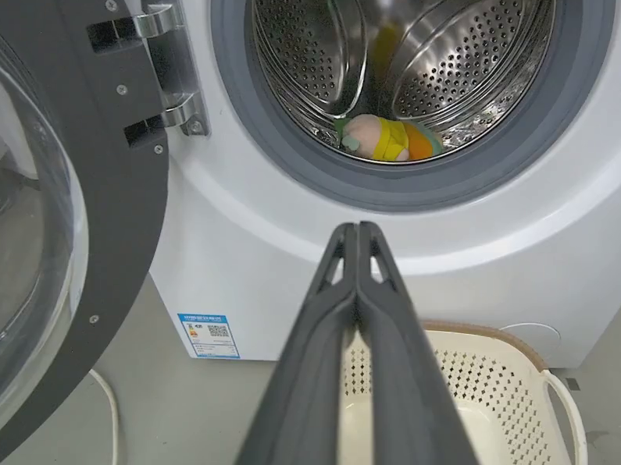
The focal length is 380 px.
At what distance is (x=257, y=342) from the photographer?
1.942 ft

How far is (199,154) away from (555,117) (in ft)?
1.171

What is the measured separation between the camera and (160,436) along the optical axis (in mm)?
586

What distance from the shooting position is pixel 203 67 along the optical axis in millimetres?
354

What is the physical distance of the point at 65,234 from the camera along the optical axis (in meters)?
0.266

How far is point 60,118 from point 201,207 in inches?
6.87

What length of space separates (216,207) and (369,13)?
0.453 m

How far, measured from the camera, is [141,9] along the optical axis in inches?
12.67

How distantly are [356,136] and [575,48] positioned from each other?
0.311 m

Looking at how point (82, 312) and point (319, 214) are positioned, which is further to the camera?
point (319, 214)

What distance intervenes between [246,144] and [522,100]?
0.292m

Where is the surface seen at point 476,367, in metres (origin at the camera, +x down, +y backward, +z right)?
(0.191, -0.513, 0.229)

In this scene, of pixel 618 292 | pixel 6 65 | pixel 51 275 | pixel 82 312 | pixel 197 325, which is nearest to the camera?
pixel 6 65

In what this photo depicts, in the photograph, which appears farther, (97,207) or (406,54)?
(406,54)

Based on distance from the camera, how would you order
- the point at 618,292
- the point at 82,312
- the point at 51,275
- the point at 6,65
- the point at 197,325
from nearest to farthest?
the point at 6,65, the point at 51,275, the point at 82,312, the point at 618,292, the point at 197,325

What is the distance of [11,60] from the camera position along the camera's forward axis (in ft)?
0.796

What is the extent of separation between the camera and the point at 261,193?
434 mm

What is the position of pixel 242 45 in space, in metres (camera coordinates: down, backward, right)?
(-0.163, -0.333, -0.060)

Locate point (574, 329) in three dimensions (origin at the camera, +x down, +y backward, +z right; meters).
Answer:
(0.138, -0.487, 0.364)

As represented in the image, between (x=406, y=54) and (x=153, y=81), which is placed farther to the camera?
(x=406, y=54)

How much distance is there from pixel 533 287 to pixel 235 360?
0.474 meters

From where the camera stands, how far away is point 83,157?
29.5 centimetres

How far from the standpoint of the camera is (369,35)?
0.655 m
